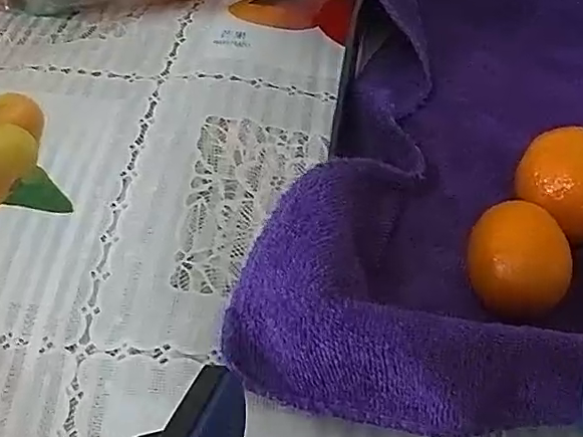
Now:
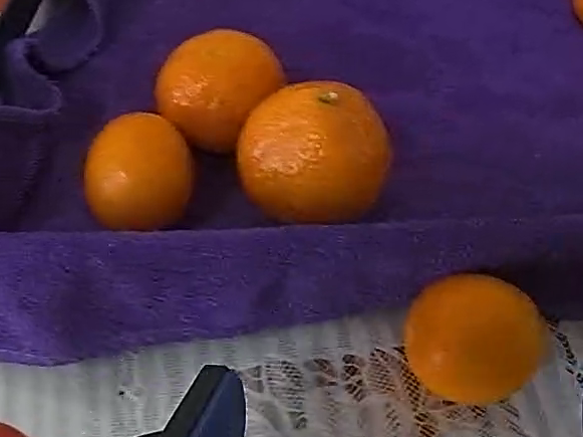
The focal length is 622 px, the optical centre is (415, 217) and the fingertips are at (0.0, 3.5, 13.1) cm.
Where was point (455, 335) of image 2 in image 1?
out of view
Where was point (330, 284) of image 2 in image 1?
out of view
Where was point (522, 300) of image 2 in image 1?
out of view
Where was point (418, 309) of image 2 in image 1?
out of view
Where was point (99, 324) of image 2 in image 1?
[506, 408]
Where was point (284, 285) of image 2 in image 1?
out of view
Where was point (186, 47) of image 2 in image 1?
[553, 139]
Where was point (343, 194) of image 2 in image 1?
out of view
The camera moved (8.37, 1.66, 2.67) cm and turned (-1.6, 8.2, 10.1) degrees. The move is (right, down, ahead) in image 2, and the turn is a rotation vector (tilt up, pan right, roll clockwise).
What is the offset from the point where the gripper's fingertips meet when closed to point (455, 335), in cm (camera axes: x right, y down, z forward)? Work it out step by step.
Match in image 1: out of view, so can't triangulate
Estimated depth: about 14.2 cm
Right of the camera = (x - centre x) * depth / focal length = (455 - 415) * 14.2 / 622 = 0.9 cm
Down from the camera = (y - centre y) * depth / focal length = (335 - 217) * 14.2 / 622 = 2.7 cm
Offset = (right, down, depth) - fingertips = (0.9, 2.7, 14.2) - (0.0, 3.5, 13.1) = (0.9, -0.8, 1.1) cm
Would the fingertips close on that exact spot? maybe
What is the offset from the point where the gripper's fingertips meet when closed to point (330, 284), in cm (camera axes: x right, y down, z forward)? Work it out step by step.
Match in image 1: out of view, so can't triangulate
Estimated depth: about 14.6 cm
Right of the camera = (x - centre x) * depth / focal length = (330 - 415) * 14.6 / 622 = -2.0 cm
Down from the camera = (y - centre y) * depth / focal length = (284 - 217) * 14.6 / 622 = 1.6 cm
Offset = (right, down, depth) - fingertips = (-2.0, 1.6, 14.6) - (0.0, 3.5, 13.1) = (-2.0, -1.9, 1.5) cm
Would the fingertips close on that exact spot? no
